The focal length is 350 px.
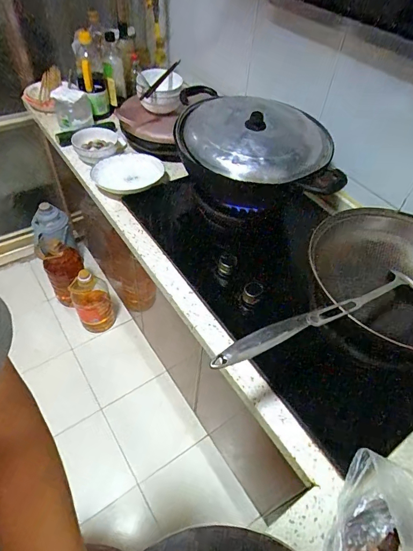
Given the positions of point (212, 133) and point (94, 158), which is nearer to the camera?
point (212, 133)

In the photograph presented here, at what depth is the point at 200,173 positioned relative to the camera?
772 mm

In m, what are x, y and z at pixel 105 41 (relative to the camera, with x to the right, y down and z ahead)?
(-0.321, -0.743, 1.115)

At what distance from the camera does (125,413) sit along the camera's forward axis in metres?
1.36

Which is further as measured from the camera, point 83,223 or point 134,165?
point 83,223

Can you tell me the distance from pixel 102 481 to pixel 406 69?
1400mm

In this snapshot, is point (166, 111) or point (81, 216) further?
point (81, 216)

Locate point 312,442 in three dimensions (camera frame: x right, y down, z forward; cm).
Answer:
(17.3, 27.1, 57.1)

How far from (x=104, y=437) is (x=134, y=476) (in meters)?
0.19

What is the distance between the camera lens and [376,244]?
73.3 cm

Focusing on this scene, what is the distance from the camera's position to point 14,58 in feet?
4.40

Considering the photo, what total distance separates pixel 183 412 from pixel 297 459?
2.714ft

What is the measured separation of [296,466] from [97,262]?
55.67 inches

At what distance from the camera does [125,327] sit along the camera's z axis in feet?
5.09

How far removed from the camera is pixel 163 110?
0.96m

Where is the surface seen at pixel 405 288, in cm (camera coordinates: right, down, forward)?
(34.5, 2.3, 60.9)

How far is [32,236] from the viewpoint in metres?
1.64

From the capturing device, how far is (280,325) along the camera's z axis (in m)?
0.52

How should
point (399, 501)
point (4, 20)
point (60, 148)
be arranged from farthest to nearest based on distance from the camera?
point (4, 20) > point (60, 148) > point (399, 501)

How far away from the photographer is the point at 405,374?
0.59m

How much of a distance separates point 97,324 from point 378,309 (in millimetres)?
1222

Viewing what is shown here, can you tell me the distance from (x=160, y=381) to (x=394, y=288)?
102.1 cm

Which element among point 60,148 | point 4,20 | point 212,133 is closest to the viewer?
point 212,133
